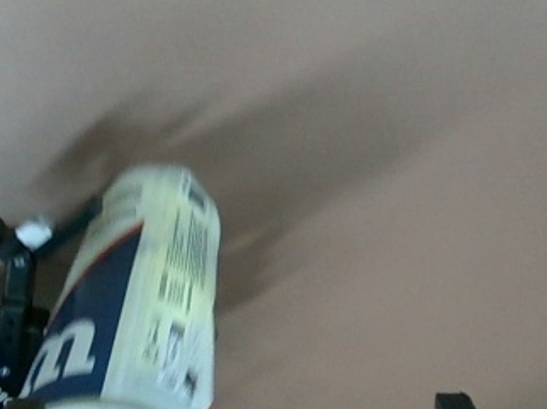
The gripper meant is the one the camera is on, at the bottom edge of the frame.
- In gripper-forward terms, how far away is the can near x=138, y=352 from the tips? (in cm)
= 6.5
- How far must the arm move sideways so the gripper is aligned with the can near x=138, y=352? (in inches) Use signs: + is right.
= -1.6
